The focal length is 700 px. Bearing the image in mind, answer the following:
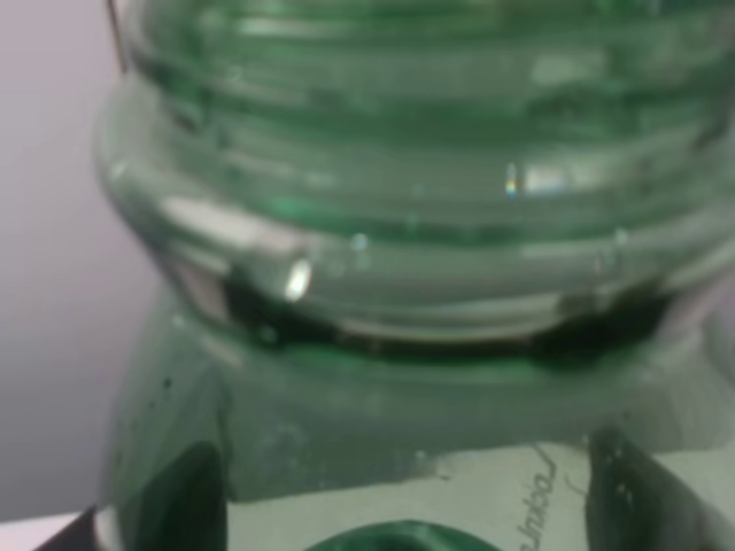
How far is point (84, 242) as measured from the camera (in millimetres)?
420

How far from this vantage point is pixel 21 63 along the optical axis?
367mm

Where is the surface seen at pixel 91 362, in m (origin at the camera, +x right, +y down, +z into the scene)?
(-0.179, 0.059, 0.459)

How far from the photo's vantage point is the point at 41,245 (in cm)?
41.8

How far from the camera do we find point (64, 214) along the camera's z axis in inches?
16.13

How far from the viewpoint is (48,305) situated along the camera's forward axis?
43.7cm

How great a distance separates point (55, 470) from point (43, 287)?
0.468 feet

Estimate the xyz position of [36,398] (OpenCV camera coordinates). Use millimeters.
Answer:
(-218, 84, 466)

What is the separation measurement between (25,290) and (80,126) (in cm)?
11.4

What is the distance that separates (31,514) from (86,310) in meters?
0.170

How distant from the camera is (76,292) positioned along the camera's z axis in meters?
0.435

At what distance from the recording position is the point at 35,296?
1.422 feet

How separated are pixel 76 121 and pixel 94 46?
4.2cm

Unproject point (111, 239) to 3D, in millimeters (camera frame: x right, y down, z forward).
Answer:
(-152, -19, 421)

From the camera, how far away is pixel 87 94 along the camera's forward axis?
0.378 m

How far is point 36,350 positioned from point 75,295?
0.049 meters

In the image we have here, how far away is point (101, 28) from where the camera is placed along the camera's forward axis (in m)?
0.364
